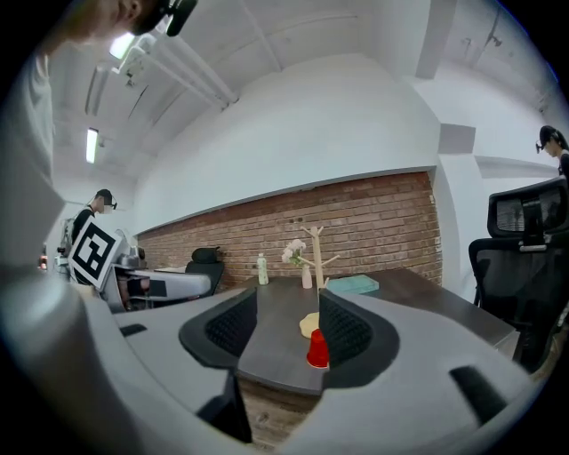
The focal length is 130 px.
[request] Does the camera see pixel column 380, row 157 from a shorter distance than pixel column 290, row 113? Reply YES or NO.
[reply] YES
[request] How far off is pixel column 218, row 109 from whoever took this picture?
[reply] 1432 mm from the camera.
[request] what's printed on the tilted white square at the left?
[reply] black-and-white blocky fiducial marker
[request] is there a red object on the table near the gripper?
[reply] Yes, there's a red cup-like object by the right finger.
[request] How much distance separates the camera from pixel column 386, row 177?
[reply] 823 mm.
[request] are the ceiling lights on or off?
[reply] on
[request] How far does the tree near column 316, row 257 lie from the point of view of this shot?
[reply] Looks like 407 mm.
